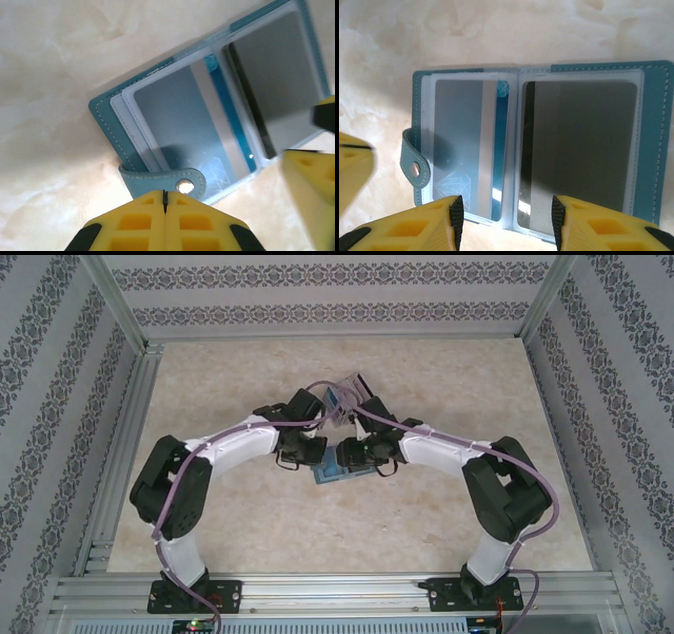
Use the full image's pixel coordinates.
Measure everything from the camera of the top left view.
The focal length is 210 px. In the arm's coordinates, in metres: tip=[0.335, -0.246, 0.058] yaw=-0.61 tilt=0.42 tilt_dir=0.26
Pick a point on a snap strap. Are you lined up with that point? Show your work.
Snap strap: at (157, 180)
Going straight down, the gripper lands at: (154, 181)
Error right in the image ≈ 0.002 m
Error up in the image ≈ 0.000 m
Image right, in the arm's axes = (cos(yaw), sin(yaw)) = (cos(-0.61), sin(-0.61)) = (0.820, -0.573)
Image up, in the arm's axes = (-sin(yaw), cos(yaw)) = (0.573, 0.820)
Move = error right · image right + error up · image up = 0.002 · (0.820, -0.573) + 0.000 · (0.573, 0.820) = (0.002, -0.001) m
Target = tip + move = (0.335, -0.246) + (0.002, -0.001) = (0.337, -0.247) m
Length of the move = √(0.002² + (-0.001)²) = 0.002 m
Lined up (within 0.02 m)? 0.002 < 0.02, so yes
